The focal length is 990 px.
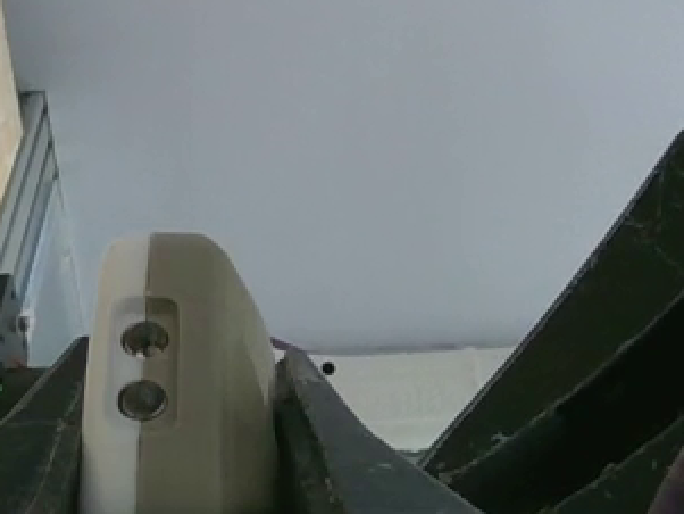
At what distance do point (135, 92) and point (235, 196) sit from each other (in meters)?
0.126

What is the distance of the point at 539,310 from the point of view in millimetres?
935

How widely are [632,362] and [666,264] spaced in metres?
0.018

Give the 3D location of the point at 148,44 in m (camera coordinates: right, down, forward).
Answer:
(-0.148, -0.161, 0.729)

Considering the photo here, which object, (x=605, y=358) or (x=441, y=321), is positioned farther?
(x=441, y=321)

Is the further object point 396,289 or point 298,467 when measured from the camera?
point 396,289

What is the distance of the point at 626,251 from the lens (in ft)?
0.605

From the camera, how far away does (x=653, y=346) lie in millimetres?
180

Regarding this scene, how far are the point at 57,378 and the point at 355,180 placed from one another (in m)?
0.706

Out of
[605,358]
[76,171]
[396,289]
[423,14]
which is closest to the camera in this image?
[605,358]

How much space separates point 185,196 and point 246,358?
2.353 ft

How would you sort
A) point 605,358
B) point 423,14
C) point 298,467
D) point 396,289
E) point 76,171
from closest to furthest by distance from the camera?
point 298,467 < point 605,358 < point 423,14 < point 76,171 < point 396,289

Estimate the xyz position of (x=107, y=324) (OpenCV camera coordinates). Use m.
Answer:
(-0.027, 0.008, 0.109)

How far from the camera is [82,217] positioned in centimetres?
81.9

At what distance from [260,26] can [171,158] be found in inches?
5.30

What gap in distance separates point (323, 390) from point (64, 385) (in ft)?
0.105

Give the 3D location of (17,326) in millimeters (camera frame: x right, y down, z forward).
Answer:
(-205, 44, 595)

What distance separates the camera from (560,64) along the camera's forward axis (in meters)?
0.777

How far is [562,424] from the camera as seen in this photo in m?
0.184

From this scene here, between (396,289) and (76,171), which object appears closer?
(76,171)

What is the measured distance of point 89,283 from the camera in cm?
86.4

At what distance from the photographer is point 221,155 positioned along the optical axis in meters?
0.794

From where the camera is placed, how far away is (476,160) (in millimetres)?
823
